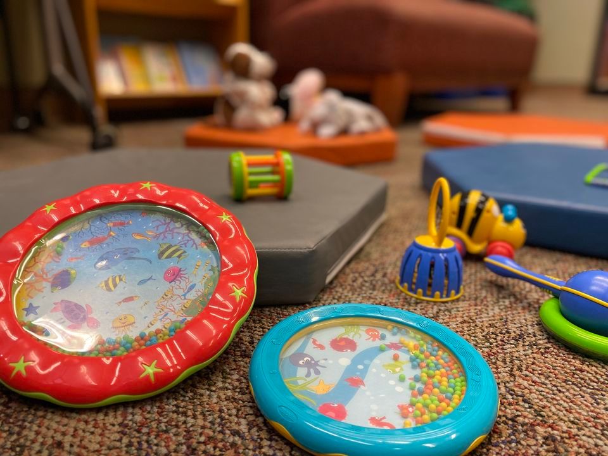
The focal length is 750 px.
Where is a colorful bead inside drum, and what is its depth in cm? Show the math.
Position in the image: (115, 280)
Endpoints: (14, 308), (218, 251)
Size in the image = sqrt((218 - 14)**2 + (308 - 251)**2) = 212 px
Physical size ~ 18.6 cm
Depth = focal length * physical size / size in the image = 750 * 18.6 / 212 = 65.8 cm
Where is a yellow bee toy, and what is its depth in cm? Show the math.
Position in the image: (484, 225)
Endpoints: (449, 209), (523, 243)
Size in the image = sqrt((523 - 449)**2 + (243 - 209)**2) = 81 px
Physical size ~ 9.0 cm
Depth = focal length * physical size / size in the image = 750 * 9.0 / 81 = 83.3 cm
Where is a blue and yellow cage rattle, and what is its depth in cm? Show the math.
Position in the image: (433, 257)
Endpoints: (428, 300), (442, 177)
Size in the image = sqrt((442 - 428)**2 + (300 - 177)**2) = 124 px
Physical size ~ 12.4 cm
Depth = focal length * physical size / size in the image = 750 * 12.4 / 124 = 75.0 cm
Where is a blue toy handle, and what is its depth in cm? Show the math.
Position in the image: (522, 273)
Endpoints: (483, 259), (560, 288)
Size in the image = sqrt((560 - 483)**2 + (288 - 259)**2) = 82 px
Physical size ~ 8.4 cm
Depth = focal length * physical size / size in the image = 750 * 8.4 / 82 = 76.8 cm
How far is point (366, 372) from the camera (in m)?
0.633
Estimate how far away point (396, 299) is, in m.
0.762
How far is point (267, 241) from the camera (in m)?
0.727
